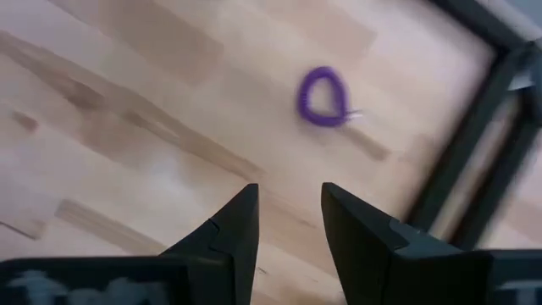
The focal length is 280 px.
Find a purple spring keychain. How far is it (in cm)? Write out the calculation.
Pixel: (326, 121)
Edge pixels: (315, 68), (326, 126)
Span in the image = √((326 - 315)² + (126 - 68)²) = 59 px
True span ≈ 5.3 cm
Distance from the camera = focal length · true span / span in the image = 280 · 5.3 / 59 = 25.2 cm
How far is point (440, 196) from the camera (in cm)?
26.3
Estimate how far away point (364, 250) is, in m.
0.072
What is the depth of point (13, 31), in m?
0.215
